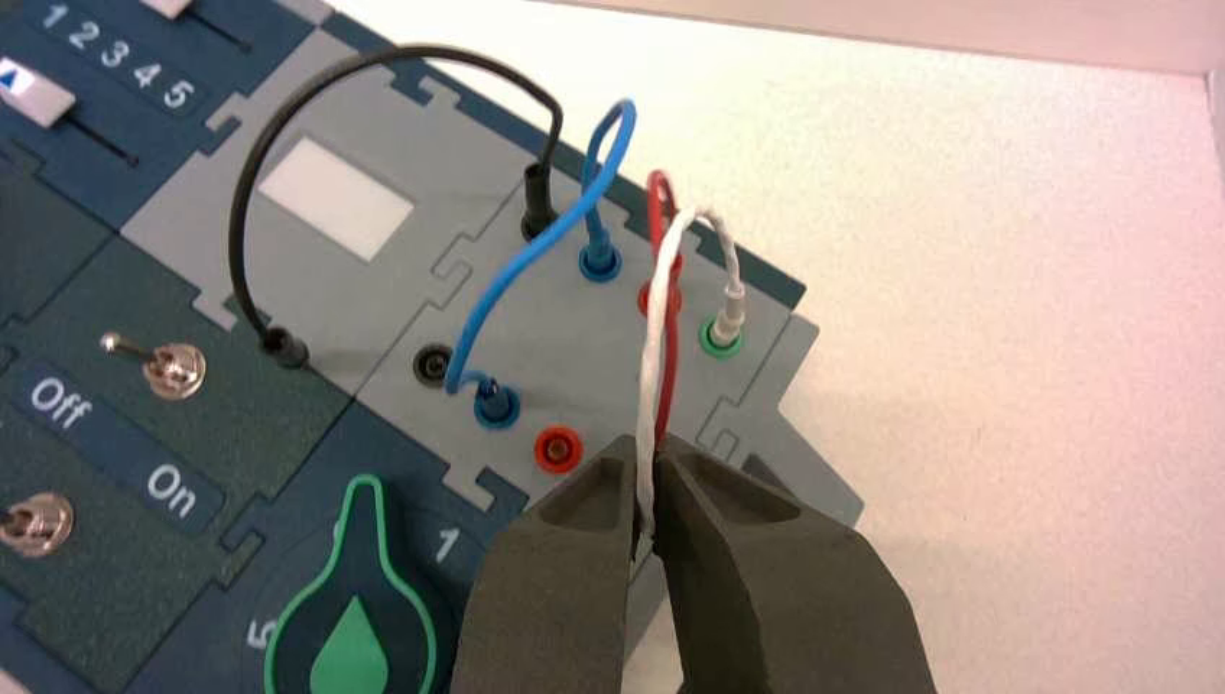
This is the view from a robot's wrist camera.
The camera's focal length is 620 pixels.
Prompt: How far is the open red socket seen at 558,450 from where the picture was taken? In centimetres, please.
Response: About 18.4 cm

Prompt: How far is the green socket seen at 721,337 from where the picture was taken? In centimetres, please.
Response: About 18.9 cm

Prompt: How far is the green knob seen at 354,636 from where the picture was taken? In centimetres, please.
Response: About 15.0 cm

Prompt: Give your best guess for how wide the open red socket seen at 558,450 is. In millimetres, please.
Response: About 15 mm

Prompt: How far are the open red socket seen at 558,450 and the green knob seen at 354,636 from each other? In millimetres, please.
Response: About 71 mm

